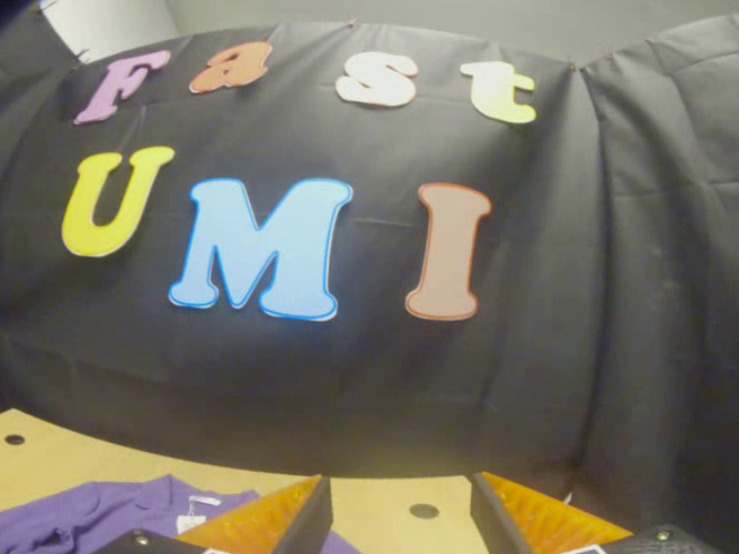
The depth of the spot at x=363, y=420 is 65 cm.
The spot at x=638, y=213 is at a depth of 64 cm.
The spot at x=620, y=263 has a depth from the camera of 67 cm.
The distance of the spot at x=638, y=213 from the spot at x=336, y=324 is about 73 cm.
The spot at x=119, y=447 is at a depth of 52 cm.
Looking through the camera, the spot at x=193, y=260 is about 66 cm away.
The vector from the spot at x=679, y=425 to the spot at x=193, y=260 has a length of 101 cm.
